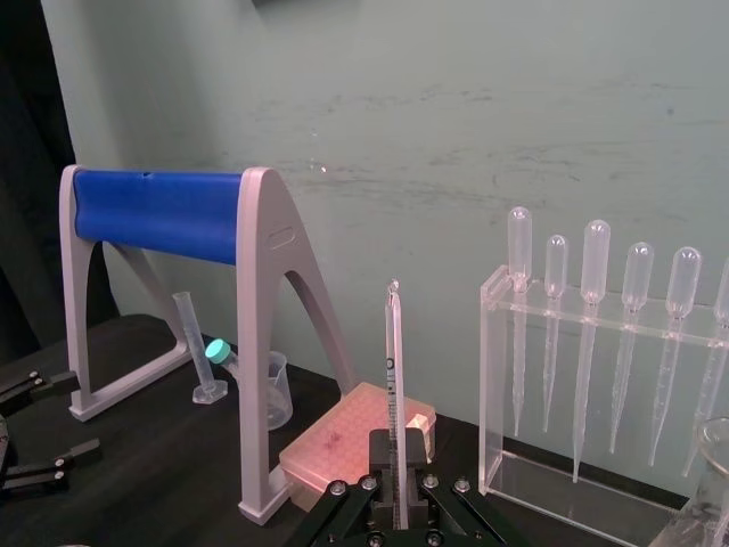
Guess how far pixel [613, 359] is from the lens. Report lengths in mm.
Answer: About 583 millimetres.
Is pixel [676, 178] less than 1000 millimetres from the camera?
Answer: yes
If you measured straight from pixel [450, 168] to pixel [613, 359] with a ruler, what would you get, in mm?
Answer: Estimated: 338 millimetres.
Quick one: depth of pixel [111, 229], in mm?
Answer: Its depth is about 440 millimetres.
depth of pixel [47, 372]
Report lengths in mm.
Answer: It's roughly 626 millimetres from the lens.
If I'm looking through this camera, how far away is pixel [450, 168], in mm?
Answer: Roughly 641 millimetres from the viewpoint.
Can you tell how far pixel [521, 182] is from the camera, in mm?
Answer: Approximately 592 millimetres.
Depth of pixel [262, 480] from the viewer, in mm?
Answer: The camera is 363 millimetres from pixel [262, 480].
